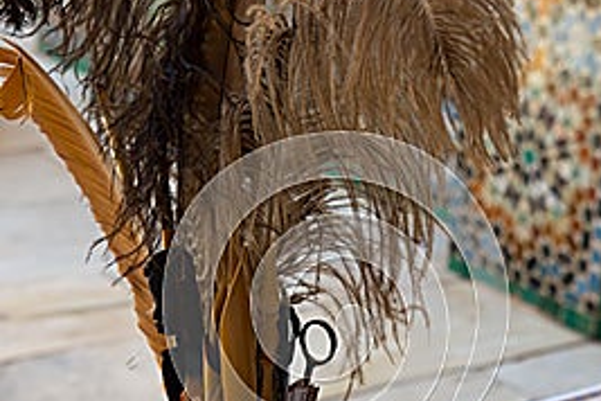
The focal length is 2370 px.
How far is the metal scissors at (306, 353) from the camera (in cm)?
155.0
